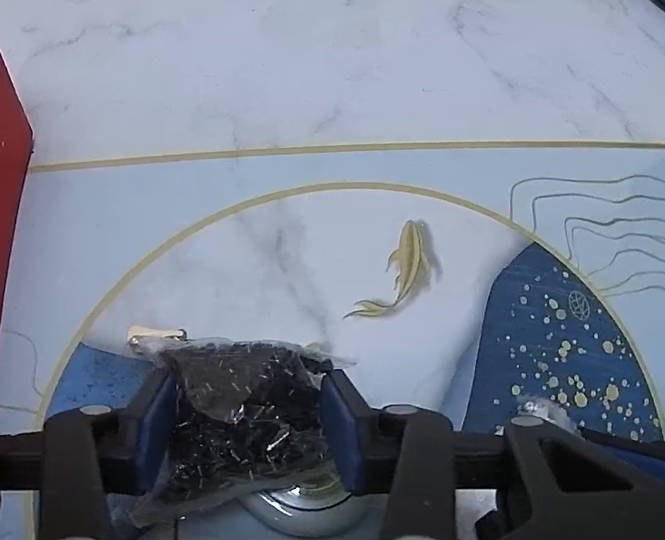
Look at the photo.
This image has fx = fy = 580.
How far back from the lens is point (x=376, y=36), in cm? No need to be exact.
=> 30
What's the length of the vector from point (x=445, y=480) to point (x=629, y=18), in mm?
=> 397
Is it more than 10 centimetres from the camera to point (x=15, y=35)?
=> Yes
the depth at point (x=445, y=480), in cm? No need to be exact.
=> 8
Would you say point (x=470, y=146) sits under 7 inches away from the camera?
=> No
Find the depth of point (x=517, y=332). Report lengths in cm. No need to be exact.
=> 22
